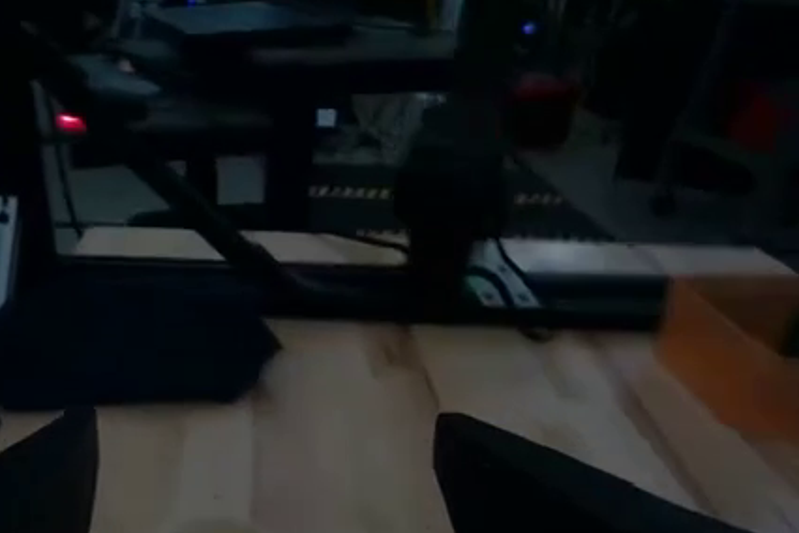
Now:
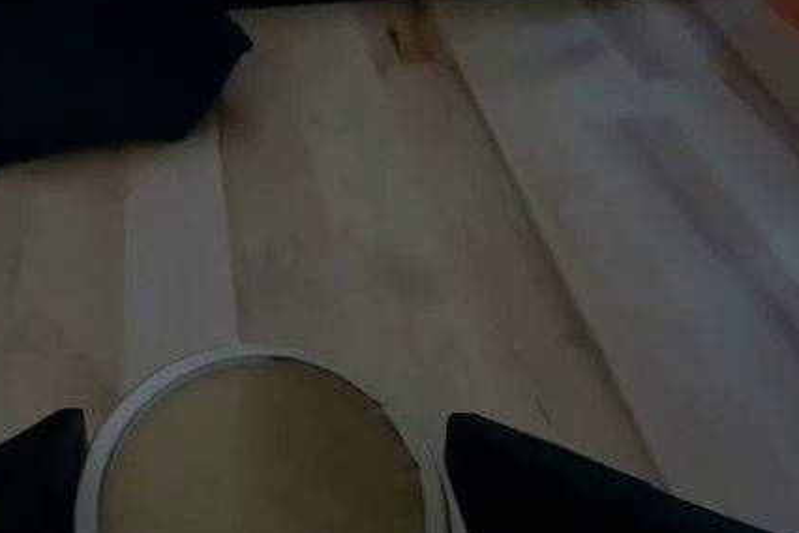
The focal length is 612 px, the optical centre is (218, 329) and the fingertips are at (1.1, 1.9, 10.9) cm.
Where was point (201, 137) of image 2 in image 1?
[242, 403]
